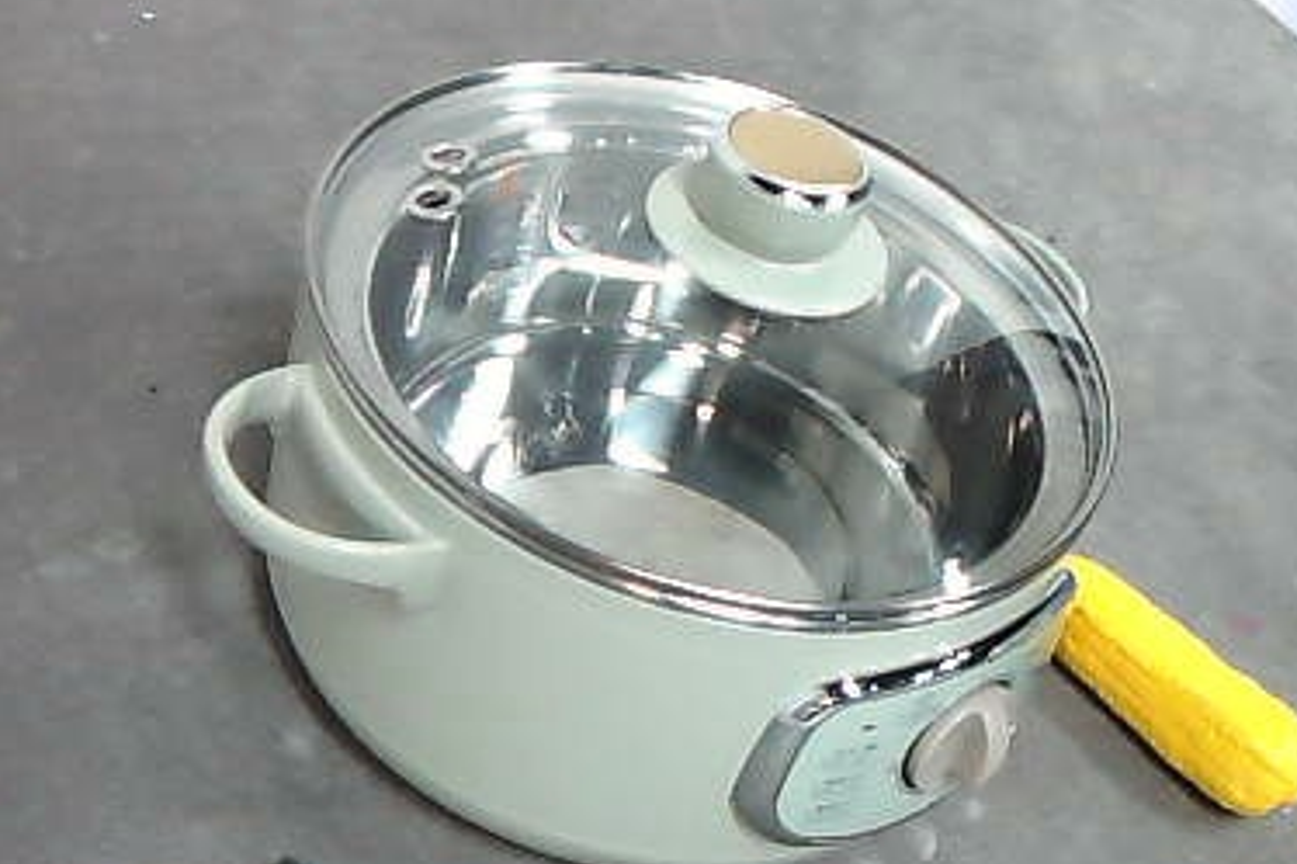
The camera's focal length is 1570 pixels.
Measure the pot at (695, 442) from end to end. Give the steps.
True size ~ 22.1 cm
Opposite edges: (299, 314), (1050, 648)
Apparent size = sqrt((1050 - 299)**2 + (648 - 314)**2) = 822 px
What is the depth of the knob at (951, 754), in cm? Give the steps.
True size ~ 3.6 cm
Opposite edges: (908, 783), (1015, 712)
Apparent size = sqrt((1015 - 908)**2 + (783 - 712)**2) = 128 px
Depth = focal length * true size / apparent size = 1570 * 3.6 / 128 = 44.2 cm
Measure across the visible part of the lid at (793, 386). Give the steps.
True size ~ 23.3 cm
Opposite edges: (327, 173), (1084, 520)
Apparent size = sqrt((1084 - 327)**2 + (520 - 173)**2) = 833 px
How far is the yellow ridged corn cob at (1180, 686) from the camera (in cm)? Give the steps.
True size ~ 3.9 cm
Opposite edges: (1142, 736), (1208, 651)
Apparent size = sqrt((1208 - 1142)**2 + (736 - 651)**2) = 108 px
Depth = focal length * true size / apparent size = 1570 * 3.9 / 108 = 56.7 cm
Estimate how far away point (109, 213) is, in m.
0.61
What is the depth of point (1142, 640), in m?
0.57
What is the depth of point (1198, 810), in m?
0.57
